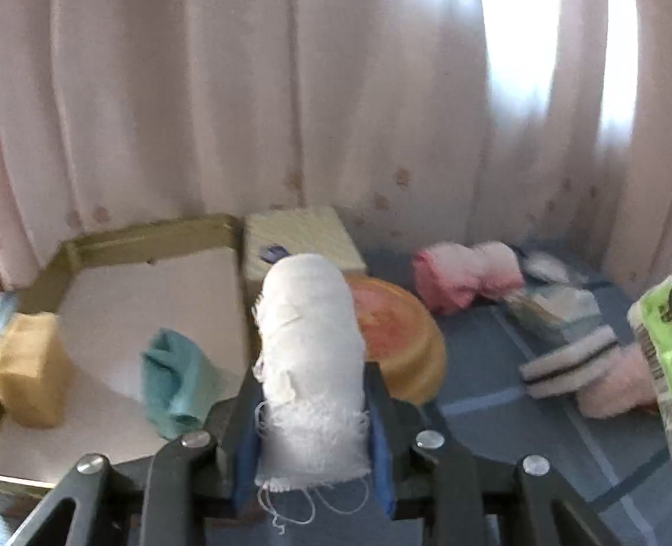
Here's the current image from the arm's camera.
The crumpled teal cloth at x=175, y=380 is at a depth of 7.7 inches.
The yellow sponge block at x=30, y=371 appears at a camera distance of 5.7 inches.
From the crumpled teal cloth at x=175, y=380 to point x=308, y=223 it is 7.4 inches.
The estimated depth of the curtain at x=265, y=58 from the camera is 10.5 inches.
